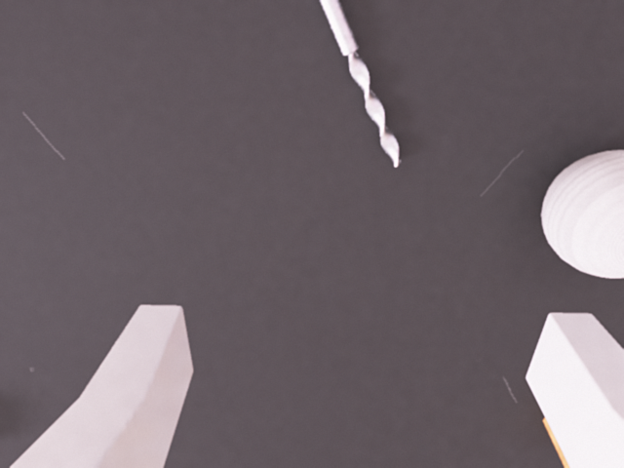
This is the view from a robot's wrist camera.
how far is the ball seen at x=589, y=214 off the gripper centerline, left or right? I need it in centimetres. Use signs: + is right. +6.9
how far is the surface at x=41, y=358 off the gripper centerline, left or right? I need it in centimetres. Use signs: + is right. -13.9
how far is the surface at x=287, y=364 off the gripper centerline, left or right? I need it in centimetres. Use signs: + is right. -2.3
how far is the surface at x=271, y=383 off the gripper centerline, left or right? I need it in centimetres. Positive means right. -3.1
